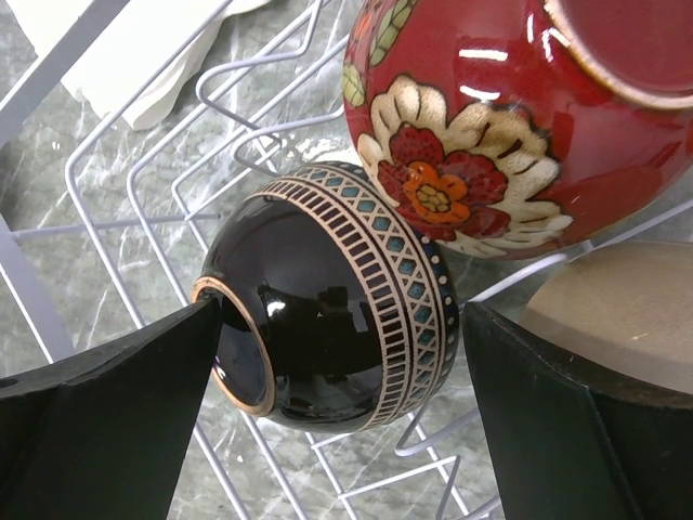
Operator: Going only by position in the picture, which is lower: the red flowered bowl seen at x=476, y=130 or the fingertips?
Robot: The fingertips are lower in the picture.
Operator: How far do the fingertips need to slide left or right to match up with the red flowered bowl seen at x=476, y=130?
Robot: I'd say 1.3 inches right.
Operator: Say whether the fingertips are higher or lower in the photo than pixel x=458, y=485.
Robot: In the photo, the fingertips appear higher than pixel x=458, y=485.
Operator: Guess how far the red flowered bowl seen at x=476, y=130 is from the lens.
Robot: I'd say 4.0 inches.
